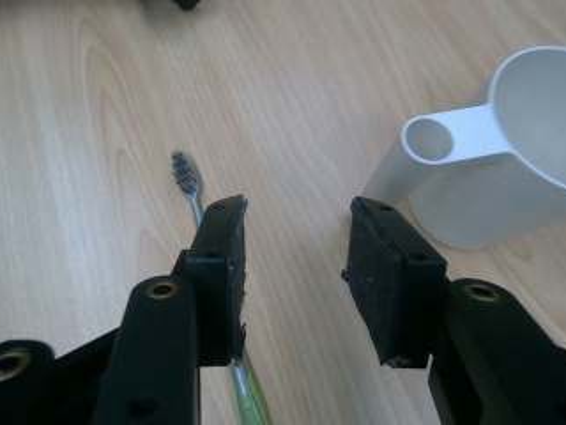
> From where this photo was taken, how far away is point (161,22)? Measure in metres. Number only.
0.29
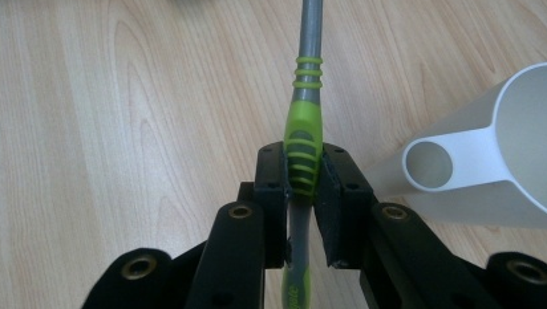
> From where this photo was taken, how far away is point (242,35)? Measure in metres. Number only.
0.24
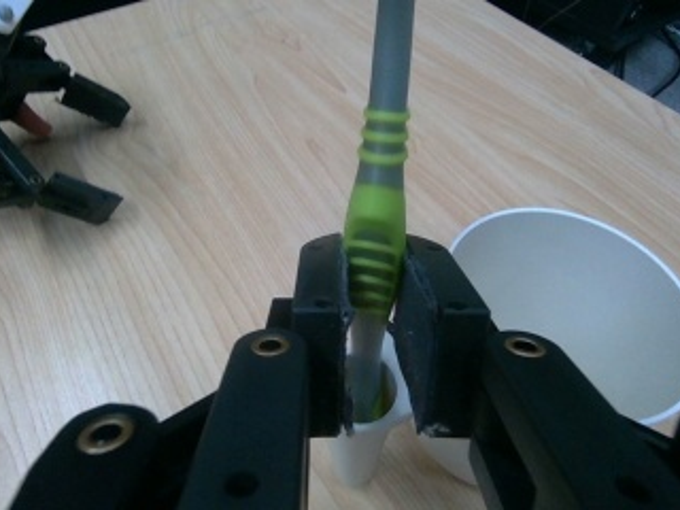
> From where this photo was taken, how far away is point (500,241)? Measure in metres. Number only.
0.16
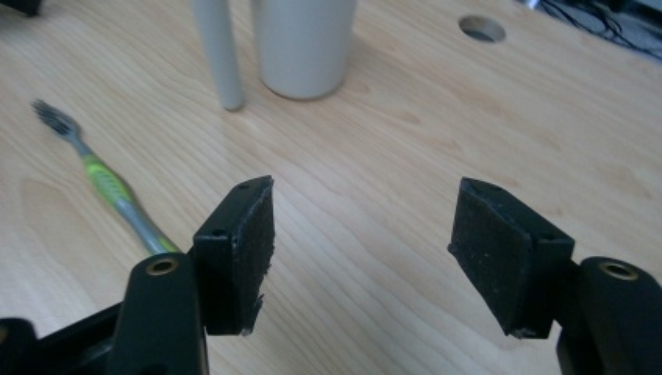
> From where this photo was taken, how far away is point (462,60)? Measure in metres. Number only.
0.32
